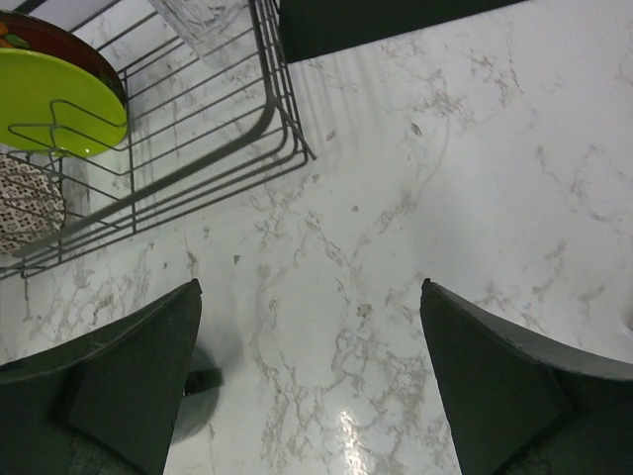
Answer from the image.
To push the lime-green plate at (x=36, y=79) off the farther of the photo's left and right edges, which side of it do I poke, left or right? Left
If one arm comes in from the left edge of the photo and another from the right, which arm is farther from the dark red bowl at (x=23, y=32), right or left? Right
